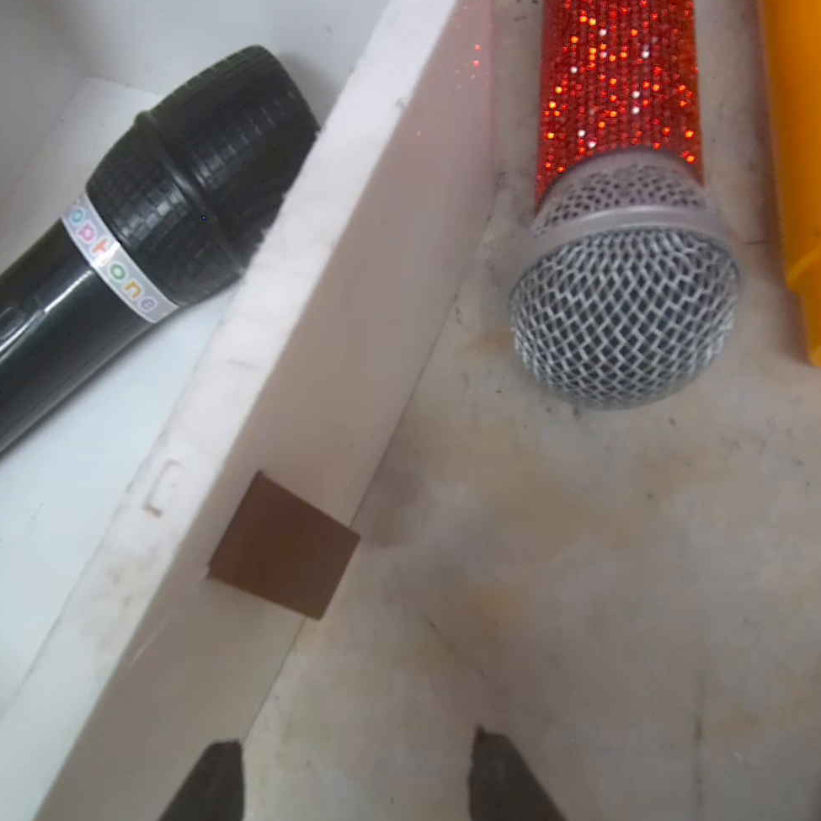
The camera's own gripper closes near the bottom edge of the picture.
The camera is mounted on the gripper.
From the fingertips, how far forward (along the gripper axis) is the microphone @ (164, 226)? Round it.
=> Around 4 inches
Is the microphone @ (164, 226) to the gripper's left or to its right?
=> Left
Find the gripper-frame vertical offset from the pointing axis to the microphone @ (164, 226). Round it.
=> Up 3 inches
